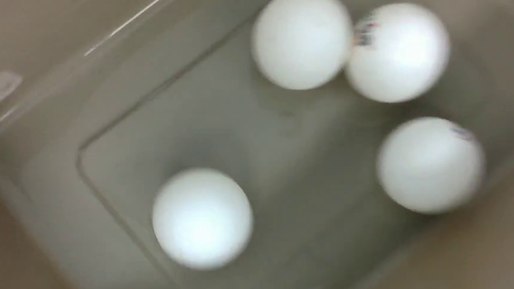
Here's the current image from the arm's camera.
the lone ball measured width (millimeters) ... 40
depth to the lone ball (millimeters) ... 199
